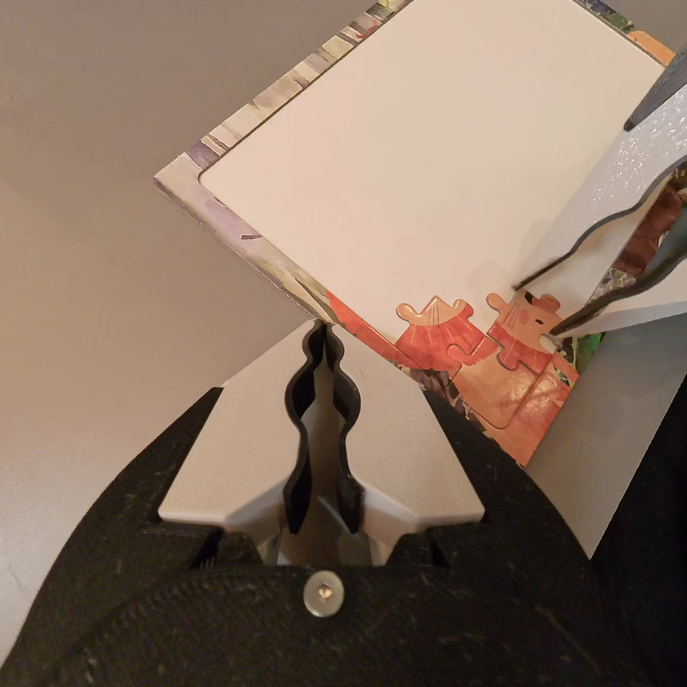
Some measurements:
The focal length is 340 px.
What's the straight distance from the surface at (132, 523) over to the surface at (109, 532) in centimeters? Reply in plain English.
The real-world distance between the surface at (132, 523) and the surface at (109, 532) is approximately 0.4 cm.
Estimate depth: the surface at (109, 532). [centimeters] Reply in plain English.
The z-distance from the camera to the surface at (109, 532) is 5.8 cm.
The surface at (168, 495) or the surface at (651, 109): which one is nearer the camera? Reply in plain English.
Comparing the surface at (168, 495) and the surface at (651, 109), the smaller distance from the camera belongs to the surface at (168, 495).
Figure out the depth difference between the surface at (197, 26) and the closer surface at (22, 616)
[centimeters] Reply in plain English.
Taking the surface at (22, 616) as the reference, the surface at (197, 26) is farther away by 8.6 cm.
